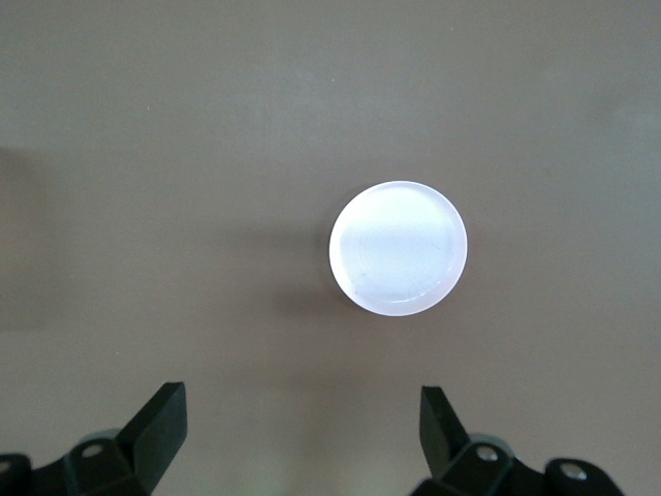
**I'm wondering how far the surface at (463,402) is from the pink plate @ (398,250).**
25.7 centimeters

**I'm wondering how far the surface at (602,371) is from the surface at (634,190).**
26.7 centimeters

**I'm wondering how far the surface at (353,392) is from the surface at (29,158).**
55.1 centimeters

**I'm wondering how far the surface at (208,109) is from the surface at (17,111).**
24.8 centimeters

**How far does the camera sit from the surface at (208,109)?**
51.5 centimeters

**please estimate depth for the pink plate @ (398,250)**
54.7 centimeters

**What's the distance to the surface at (17,111) from the camera position?**
51.3 centimeters

**Along the viewing direction, how far away is the surface at (353,392)?**
59.4 centimeters

